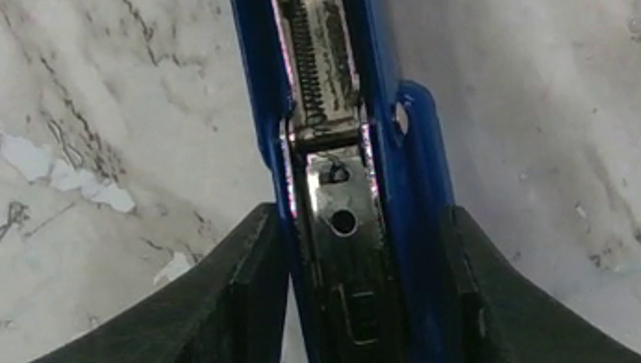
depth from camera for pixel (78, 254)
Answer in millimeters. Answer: Approx. 182 mm
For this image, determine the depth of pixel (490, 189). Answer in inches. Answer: Approx. 6.2 in
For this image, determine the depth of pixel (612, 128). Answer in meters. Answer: Approx. 0.150 m
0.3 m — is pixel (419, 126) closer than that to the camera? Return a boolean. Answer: True
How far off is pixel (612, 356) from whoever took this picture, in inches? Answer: Approx. 3.0 in
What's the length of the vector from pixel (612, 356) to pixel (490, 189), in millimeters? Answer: Approx. 83 mm
